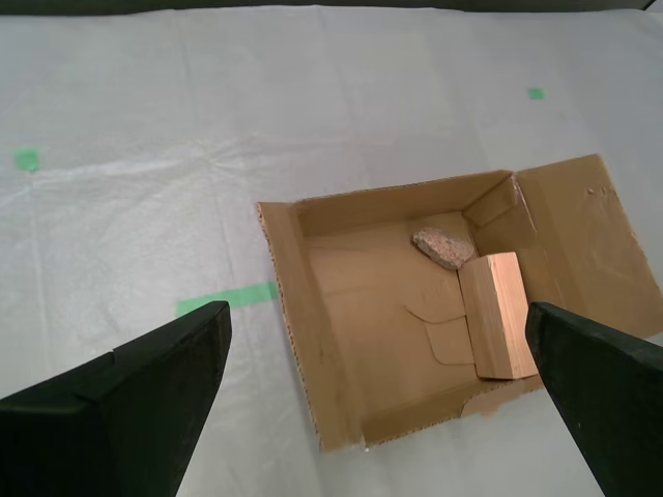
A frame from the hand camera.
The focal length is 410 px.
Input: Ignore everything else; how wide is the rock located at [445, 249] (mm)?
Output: Approximately 32 mm
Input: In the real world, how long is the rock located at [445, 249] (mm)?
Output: Approximately 64 mm
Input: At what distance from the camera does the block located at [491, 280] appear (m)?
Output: Approximately 0.410 m
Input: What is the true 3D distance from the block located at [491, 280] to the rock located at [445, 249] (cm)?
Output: Approximately 6.3 cm
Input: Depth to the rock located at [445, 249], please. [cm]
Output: Approximately 45.1 cm
